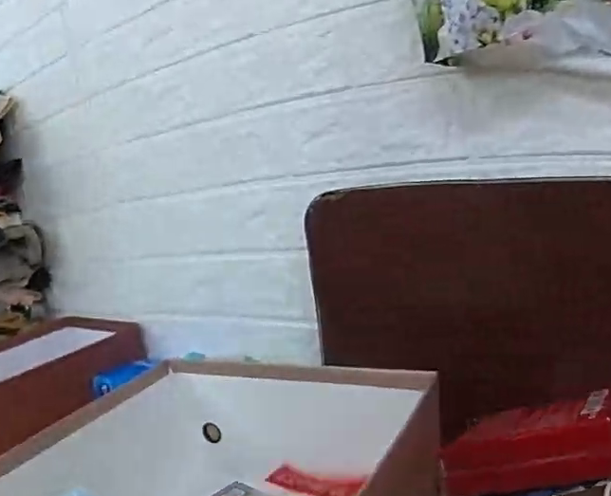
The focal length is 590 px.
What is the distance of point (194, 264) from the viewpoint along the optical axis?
2.274 feet

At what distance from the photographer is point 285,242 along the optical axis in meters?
0.616

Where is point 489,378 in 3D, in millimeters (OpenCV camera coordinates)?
(167, 106, 493)

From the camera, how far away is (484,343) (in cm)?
49.2

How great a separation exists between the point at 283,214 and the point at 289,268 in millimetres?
57

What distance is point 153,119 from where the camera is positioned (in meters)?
0.677

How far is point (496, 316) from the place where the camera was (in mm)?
482

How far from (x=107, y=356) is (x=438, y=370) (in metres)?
0.430

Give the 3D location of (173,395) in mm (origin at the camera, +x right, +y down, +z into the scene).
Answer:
(-123, 139, 527)

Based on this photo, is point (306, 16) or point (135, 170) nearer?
point (306, 16)

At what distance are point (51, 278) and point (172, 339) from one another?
272 millimetres

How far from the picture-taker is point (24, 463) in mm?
378

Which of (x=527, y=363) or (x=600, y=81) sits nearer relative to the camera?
(x=600, y=81)

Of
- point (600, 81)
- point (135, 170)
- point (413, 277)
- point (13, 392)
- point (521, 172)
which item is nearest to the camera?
point (600, 81)

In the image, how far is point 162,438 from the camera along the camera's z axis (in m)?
0.508

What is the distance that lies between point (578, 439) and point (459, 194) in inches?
8.55

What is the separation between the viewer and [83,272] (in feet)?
2.679

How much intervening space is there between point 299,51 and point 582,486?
44.6 centimetres

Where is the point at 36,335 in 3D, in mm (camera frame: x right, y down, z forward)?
(-395, 123, 792)

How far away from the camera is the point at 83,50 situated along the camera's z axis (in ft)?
2.355

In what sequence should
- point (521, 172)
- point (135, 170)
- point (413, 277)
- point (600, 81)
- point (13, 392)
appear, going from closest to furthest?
point (600, 81)
point (521, 172)
point (413, 277)
point (13, 392)
point (135, 170)

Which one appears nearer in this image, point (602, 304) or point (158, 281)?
point (602, 304)

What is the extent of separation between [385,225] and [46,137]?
54.1 cm
